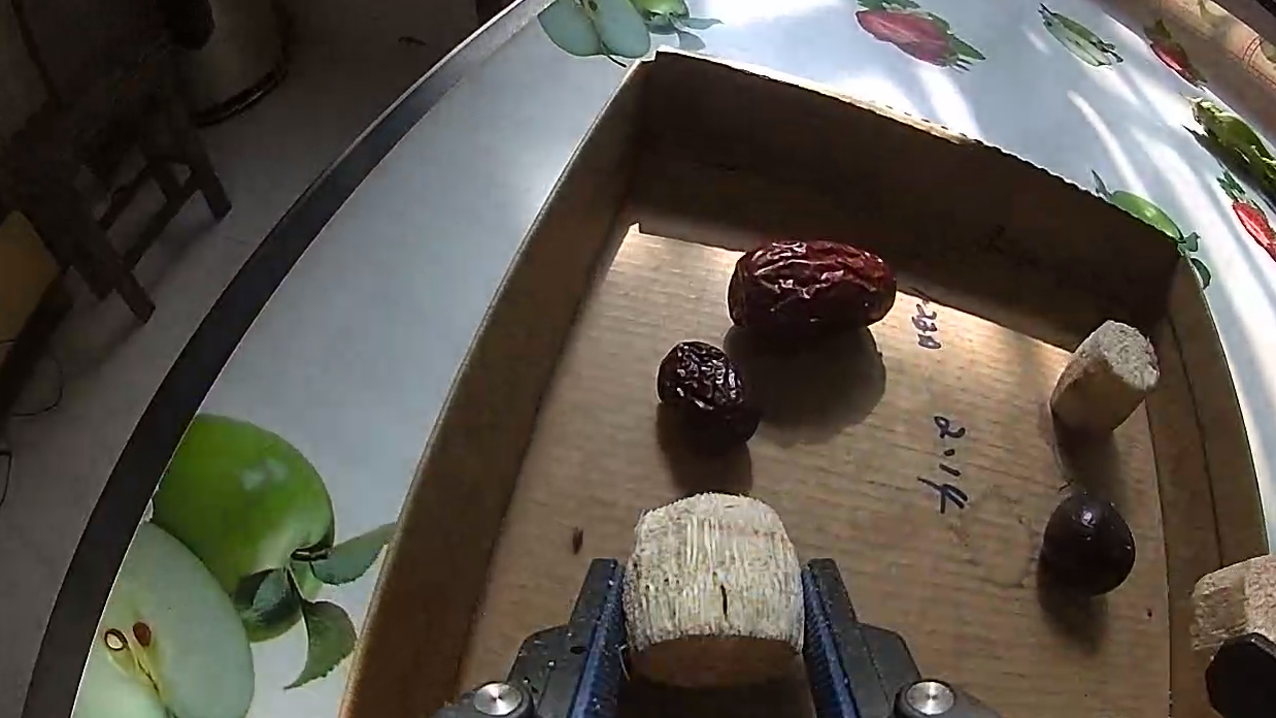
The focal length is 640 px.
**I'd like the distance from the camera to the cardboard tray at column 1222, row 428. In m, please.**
0.15

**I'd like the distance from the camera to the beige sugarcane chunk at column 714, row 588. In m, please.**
0.10

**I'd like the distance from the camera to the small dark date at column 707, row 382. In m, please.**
0.14

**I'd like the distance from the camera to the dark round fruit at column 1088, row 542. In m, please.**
0.13

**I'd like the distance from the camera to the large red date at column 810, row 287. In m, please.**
0.15

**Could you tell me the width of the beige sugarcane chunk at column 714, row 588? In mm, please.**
31

